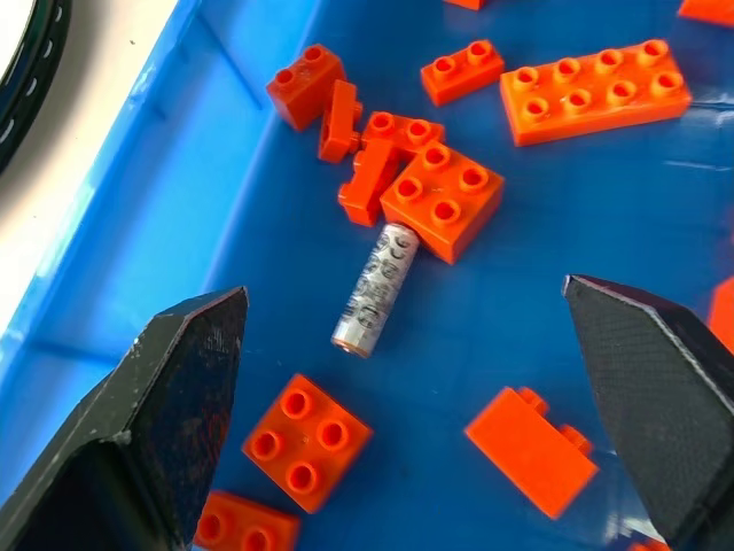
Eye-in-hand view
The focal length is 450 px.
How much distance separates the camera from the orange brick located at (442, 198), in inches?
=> 5.8 in
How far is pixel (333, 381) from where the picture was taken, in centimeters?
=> 14.7 cm
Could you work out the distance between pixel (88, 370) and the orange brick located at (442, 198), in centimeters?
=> 11.7 cm
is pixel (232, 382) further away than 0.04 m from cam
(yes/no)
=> yes
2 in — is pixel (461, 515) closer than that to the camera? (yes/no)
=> no
